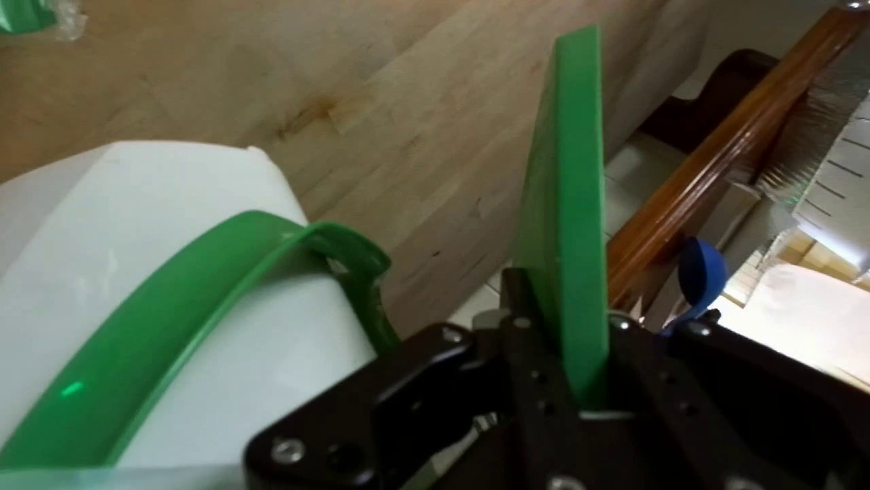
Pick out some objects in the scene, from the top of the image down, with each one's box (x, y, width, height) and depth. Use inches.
- brown wooden chair: [607, 9, 263, 300], 20.1 in
- blue plastic object: [663, 238, 65, 97], 19.4 in

